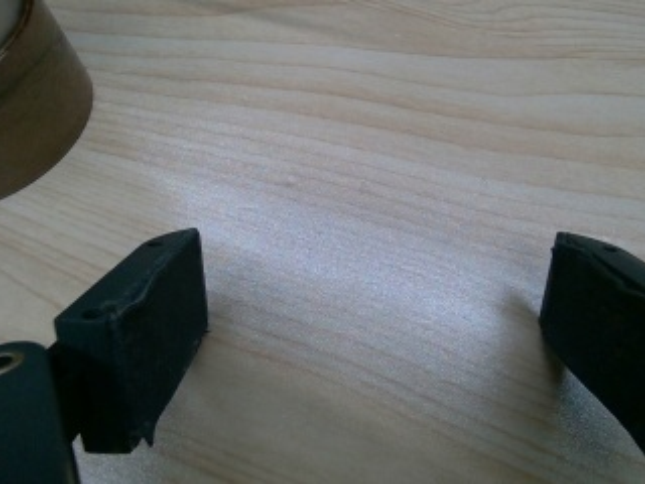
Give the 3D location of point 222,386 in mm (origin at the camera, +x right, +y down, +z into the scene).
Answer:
(-22, 32, 97)

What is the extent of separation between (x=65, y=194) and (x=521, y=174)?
0.411 feet

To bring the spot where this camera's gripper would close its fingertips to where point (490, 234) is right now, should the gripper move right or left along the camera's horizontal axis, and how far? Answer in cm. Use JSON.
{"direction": "right", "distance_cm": 3.1}

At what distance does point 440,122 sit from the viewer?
0.424 ft

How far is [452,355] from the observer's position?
9.8 centimetres

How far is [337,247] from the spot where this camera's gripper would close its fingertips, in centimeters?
1.0

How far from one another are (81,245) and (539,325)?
115 mm

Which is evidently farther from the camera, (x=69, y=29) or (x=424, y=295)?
(x=69, y=29)

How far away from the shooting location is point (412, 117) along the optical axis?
0.130 metres

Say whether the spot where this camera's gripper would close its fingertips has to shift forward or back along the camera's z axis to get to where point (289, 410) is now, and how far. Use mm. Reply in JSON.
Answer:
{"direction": "back", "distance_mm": 18}

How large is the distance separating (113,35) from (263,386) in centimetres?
12.9

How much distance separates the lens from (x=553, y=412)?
92 millimetres

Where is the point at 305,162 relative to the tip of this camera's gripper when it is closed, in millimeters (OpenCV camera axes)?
(-18, -29, 12)

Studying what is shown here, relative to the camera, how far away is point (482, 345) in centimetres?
9.9

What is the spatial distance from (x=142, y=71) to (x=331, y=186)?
0.075 metres

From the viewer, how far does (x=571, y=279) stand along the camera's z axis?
0.261 feet

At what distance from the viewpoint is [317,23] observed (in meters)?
0.150

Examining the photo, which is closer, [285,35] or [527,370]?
[527,370]

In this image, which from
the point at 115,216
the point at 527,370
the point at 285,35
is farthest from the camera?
the point at 285,35

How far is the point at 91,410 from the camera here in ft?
0.208

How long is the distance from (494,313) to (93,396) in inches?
3.27

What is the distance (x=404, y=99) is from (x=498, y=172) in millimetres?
37

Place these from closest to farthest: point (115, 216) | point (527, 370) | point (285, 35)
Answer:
point (527, 370) → point (115, 216) → point (285, 35)

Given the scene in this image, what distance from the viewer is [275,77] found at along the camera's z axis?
0.139 m

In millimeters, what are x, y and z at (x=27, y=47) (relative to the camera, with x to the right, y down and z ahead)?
(-72, -47, 108)

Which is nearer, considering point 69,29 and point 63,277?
point 63,277

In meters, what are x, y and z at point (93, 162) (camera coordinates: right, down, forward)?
(-0.065, -0.023, 0.126)
